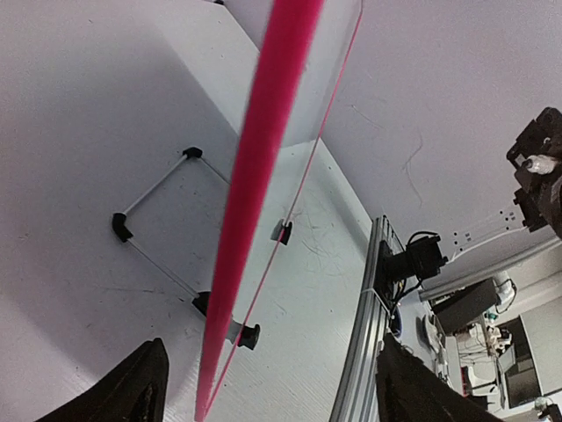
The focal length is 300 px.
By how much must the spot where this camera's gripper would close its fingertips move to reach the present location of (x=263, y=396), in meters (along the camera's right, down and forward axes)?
(-0.010, 0.147, 0.175)

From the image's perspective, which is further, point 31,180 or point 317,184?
point 317,184

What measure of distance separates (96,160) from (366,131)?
0.631m

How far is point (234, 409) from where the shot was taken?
0.237 meters

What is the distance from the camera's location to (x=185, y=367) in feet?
0.734

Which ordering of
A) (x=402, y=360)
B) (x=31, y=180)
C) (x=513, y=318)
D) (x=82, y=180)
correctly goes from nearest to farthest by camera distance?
(x=402, y=360) < (x=31, y=180) < (x=82, y=180) < (x=513, y=318)

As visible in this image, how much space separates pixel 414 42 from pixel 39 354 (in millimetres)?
810

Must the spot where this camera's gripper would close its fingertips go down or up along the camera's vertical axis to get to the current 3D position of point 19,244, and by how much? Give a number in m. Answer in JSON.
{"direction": "up", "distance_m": 0.024}

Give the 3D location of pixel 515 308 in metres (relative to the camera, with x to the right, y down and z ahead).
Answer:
(2.649, 1.119, 2.392)

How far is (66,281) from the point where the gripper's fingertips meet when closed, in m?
0.176

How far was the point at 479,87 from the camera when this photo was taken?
0.556m

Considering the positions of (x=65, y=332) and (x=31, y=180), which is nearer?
(x=65, y=332)

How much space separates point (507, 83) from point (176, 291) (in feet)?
2.599

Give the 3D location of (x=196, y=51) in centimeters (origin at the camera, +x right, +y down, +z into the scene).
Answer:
(-13.3, -26.5, 45.8)

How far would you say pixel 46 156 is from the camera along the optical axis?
20.1cm

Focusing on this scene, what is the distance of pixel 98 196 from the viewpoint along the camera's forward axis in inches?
9.09

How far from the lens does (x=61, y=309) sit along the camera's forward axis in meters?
0.168

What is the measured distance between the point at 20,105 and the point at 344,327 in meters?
0.512

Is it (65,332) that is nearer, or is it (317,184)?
(65,332)

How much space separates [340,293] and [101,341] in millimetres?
385

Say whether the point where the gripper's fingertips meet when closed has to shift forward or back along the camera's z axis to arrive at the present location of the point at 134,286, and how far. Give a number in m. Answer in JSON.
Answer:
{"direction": "forward", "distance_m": 0.131}

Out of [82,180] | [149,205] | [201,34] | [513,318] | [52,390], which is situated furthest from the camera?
[513,318]

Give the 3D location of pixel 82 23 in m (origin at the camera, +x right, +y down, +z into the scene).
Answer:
(-0.244, -0.233, 0.280)

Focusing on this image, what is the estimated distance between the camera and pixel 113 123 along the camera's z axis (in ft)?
0.896

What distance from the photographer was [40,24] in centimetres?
22.7

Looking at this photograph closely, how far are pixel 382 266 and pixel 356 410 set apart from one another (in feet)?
1.145

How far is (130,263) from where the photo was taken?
231mm
